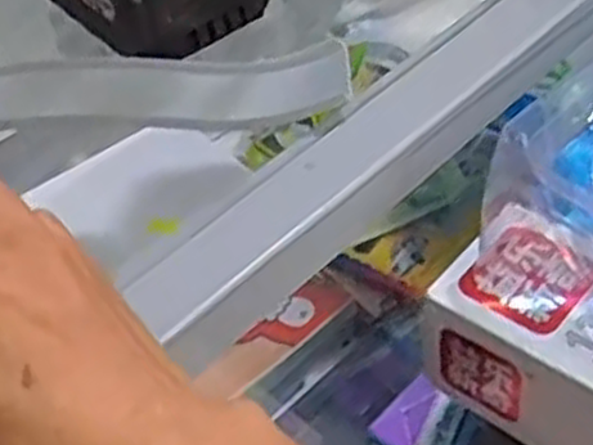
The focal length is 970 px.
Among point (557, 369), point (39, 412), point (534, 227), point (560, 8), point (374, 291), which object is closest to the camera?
point (39, 412)

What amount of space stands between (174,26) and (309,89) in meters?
0.07

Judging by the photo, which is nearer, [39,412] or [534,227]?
[39,412]

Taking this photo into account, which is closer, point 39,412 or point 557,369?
point 39,412

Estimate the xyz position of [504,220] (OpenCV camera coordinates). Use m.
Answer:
(0.095, -0.001, 0.437)

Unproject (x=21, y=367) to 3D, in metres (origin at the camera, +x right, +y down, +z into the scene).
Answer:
(-0.075, 0.039, 0.272)

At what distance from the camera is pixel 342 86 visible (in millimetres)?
408

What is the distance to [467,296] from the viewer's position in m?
0.41

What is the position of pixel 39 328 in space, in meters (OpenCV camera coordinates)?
(-0.072, 0.029, 0.278)

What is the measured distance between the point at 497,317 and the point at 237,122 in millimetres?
137

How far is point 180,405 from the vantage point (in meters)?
0.29

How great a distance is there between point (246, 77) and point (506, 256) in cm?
14.1

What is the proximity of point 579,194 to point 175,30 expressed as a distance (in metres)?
0.20

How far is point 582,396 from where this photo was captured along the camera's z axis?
14.92 inches

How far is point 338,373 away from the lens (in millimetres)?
719

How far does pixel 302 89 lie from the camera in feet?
1.37

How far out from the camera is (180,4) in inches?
17.03

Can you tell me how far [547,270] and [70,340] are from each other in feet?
0.71

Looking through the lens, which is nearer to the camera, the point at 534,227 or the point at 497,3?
the point at 534,227

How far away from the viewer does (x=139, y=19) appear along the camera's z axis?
427 millimetres

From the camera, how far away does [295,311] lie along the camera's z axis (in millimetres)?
697

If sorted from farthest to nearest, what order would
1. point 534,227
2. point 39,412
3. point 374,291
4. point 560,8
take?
point 374,291, point 560,8, point 534,227, point 39,412

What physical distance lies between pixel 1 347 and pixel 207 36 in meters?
0.22
